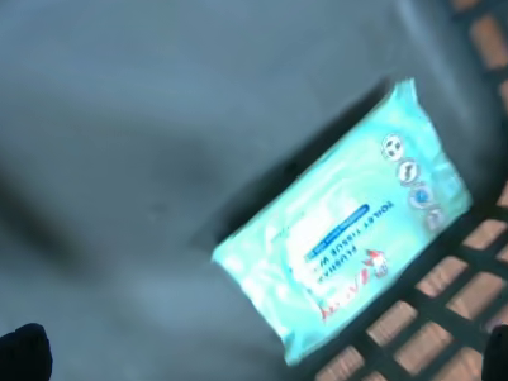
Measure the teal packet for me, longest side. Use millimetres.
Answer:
129
